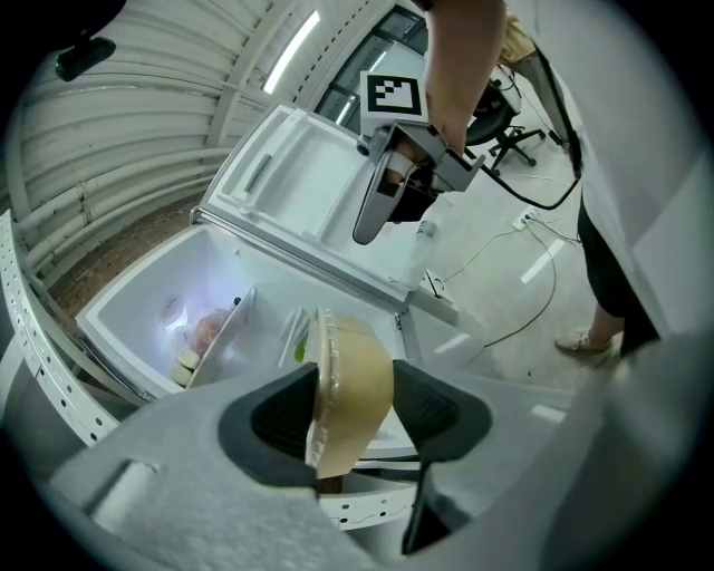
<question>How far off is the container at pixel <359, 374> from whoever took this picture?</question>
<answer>Approximately 9.0 cm.</answer>
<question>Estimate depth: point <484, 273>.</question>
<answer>About 106.5 cm.</answer>
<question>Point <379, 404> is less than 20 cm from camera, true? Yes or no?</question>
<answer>yes</answer>
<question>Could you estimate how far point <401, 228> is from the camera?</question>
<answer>That's 57.5 cm.</answer>
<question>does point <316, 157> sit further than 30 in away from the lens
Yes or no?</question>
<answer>no</answer>
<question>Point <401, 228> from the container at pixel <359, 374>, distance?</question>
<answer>56.6 cm or so.</answer>
